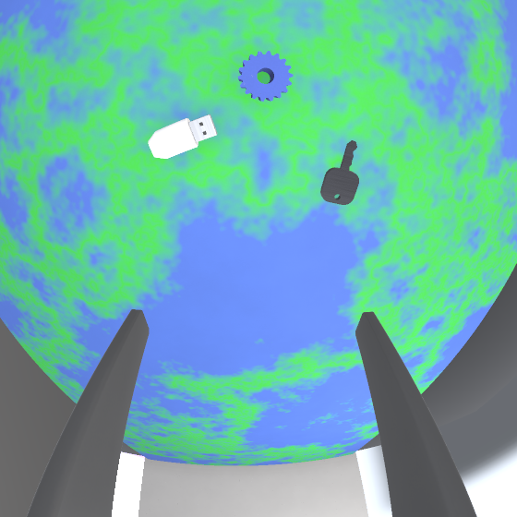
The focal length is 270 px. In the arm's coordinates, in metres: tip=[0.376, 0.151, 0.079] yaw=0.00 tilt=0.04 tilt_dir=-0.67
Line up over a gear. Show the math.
Gear: pixel (265, 64)
Spot straight below the gripper: (249, 235)
Offset right in the image ≈ 0.006 m
Offset up in the image ≈ 0.104 m
Image right, in the arm's axes = (cos(yaw), sin(yaw)) = (cos(0.00), sin(0.00)) = (1.000, 0.000)
Image up, in the arm's axes = (-sin(yaw), cos(yaw)) = (0.000, 1.000)
Move = offset right × image right + offset up × image up = 0.006 × (1.000, 0.000) + 0.104 × (0.000, 1.000) = (0.006, 0.104) m
Target = tip + move = (0.376, 0.151) + (0.006, 0.104) = (0.382, 0.255) m
Distance to move = √(0.006² + 0.104²) = 0.104 m
Lined up already (within 0.02 m)? 0.104 ≥ 0.02, so no
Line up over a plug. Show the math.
Plug: pixel (181, 137)
Spot straight below the gripper: (249, 235)
Offset right in the image ≈ -0.036 m
Offset up in the image ≈ 0.068 m
Image right, in the arm's axes = (cos(yaw), sin(yaw)) = (cos(0.00), sin(0.00)) = (1.000, 0.000)
Image up, in the arm's axes = (-sin(yaw), cos(yaw)) = (0.000, 1.000)
Move = offset right × image right + offset up × image up = -0.036 × (1.000, 0.000) + 0.068 × (0.000, 1.000) = (-0.036, 0.068) m
Target = tip + move = (0.376, 0.151) + (-0.036, 0.068) = (0.340, 0.219) m
Distance to move = √((-0.036)² + 0.068²) = 0.077 m
Lined up already (within 0.02 m)? 0.077 ≥ 0.02, so no
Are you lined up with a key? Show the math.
Key: pixel (341, 179)
Spot straight below the gripper: (249, 235)
Offset right in the image ≈ 0.055 m
Offset up in the image ≈ 0.042 m
Image right, in the arm's axes = (cos(yaw), sin(yaw)) = (cos(0.00), sin(0.00)) = (1.000, 0.000)
Image up, in the arm's axes = (-sin(yaw), cos(yaw)) = (0.000, 1.000)
Move = offset right × image right + offset up × image up = 0.055 × (1.000, 0.000) + 0.042 × (0.000, 1.000) = (0.055, 0.042) m
Target = tip + move = (0.376, 0.151) + (0.055, 0.042) = (0.431, 0.193) m
Distance to move = √(0.055² + 0.042²) = 0.069 m
Lined up (within 0.02 m)? 0.069 ≥ 0.02, so no
